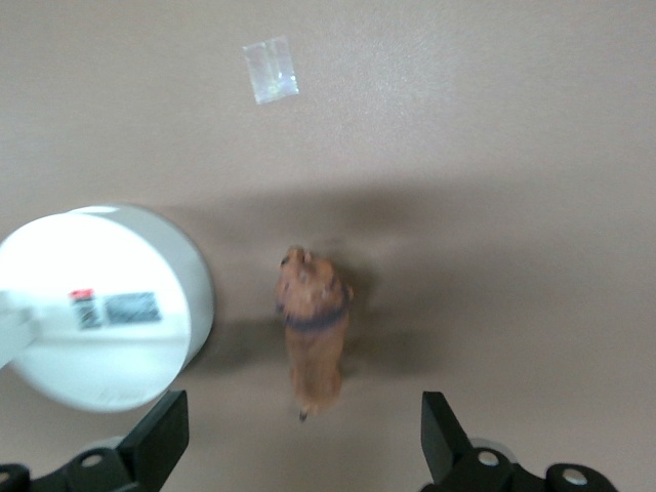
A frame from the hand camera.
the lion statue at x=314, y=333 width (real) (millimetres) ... 30
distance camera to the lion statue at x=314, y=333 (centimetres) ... 17
